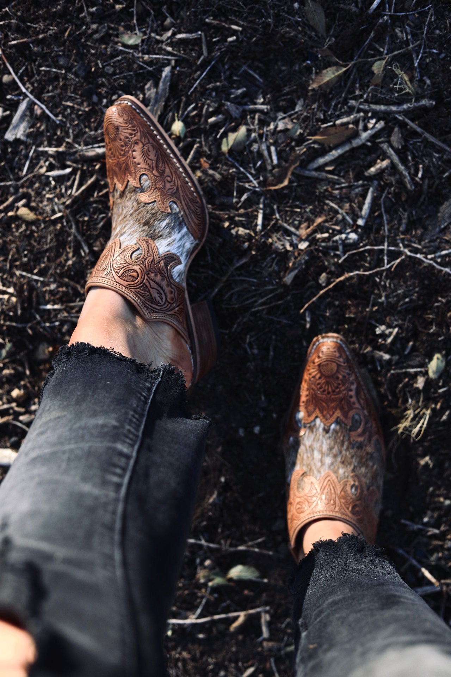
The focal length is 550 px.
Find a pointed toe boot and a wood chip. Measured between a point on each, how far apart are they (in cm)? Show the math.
Pointed toe boot: pixel (154, 228), depth ~ 50.0 cm
Wood chip: pixel (19, 122), depth ~ 55.5 cm
Difference in the image plane ~ 18.5 cm
Depth difference = 55.5 - 50.0 = 5.5 cm
Total distance = sqrt(difference in the image plane**2 + depth difference**2) = sqrt(18.5**2 + 5.5**2) = 19.3 cm
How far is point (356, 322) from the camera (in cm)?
53.4
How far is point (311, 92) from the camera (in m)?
0.516
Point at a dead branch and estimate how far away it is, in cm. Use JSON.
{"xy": [346, 278], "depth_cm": 52.6}
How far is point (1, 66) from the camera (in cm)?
55.1
